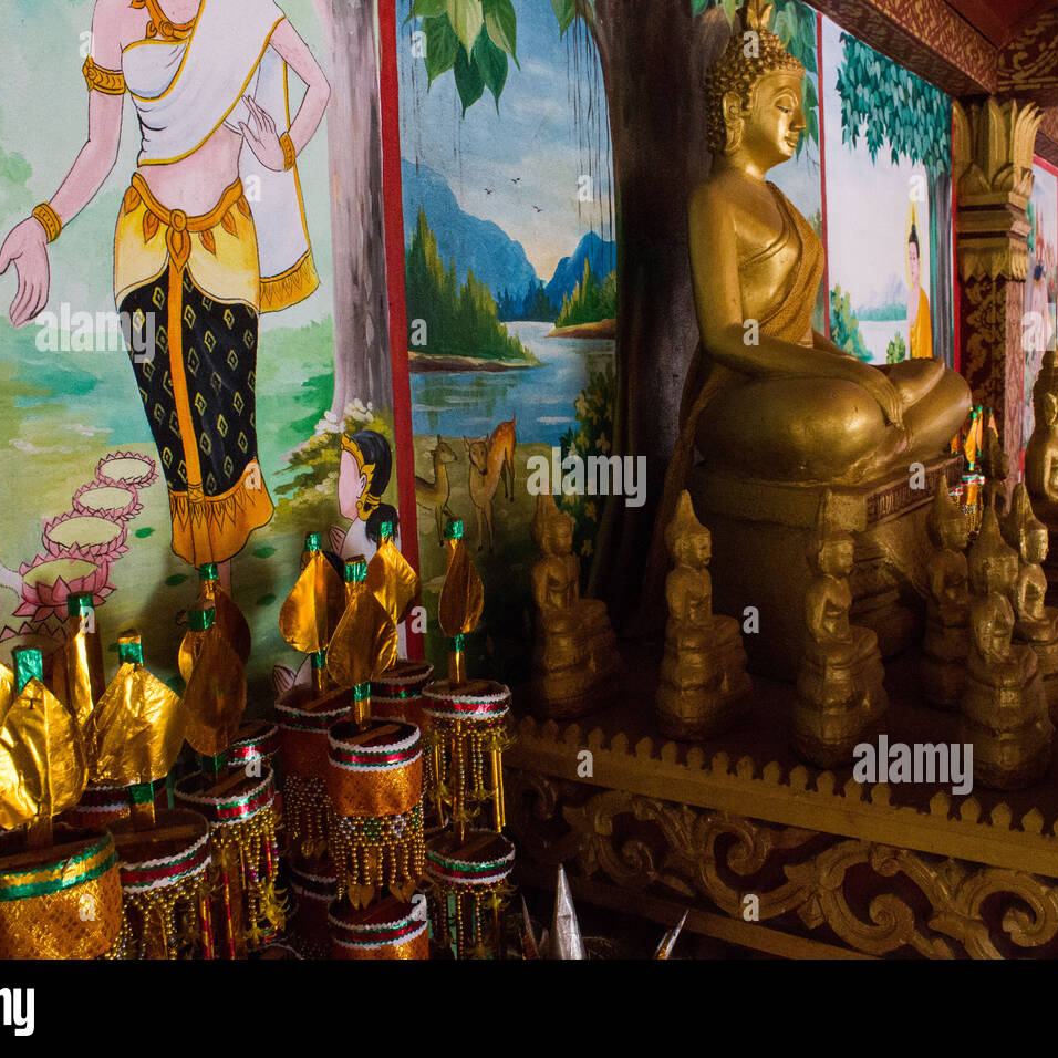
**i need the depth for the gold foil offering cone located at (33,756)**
about 5.1 ft

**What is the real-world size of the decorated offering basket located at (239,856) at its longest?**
about 0.7 ft

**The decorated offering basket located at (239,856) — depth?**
about 5.9 ft

